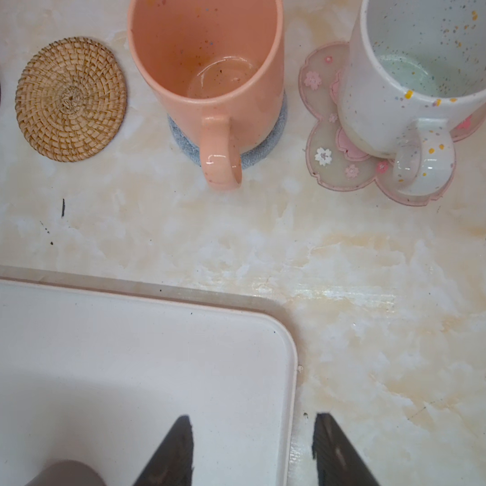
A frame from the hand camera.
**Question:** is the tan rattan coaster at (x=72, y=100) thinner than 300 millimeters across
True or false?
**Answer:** true

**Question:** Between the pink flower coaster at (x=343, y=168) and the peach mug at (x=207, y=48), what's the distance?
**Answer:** Taking depth into account, the pink flower coaster at (x=343, y=168) and the peach mug at (x=207, y=48) are 142 millimeters apart.

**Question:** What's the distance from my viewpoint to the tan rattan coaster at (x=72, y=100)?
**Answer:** The tan rattan coaster at (x=72, y=100) has a depth from the camera of 280 millimeters.

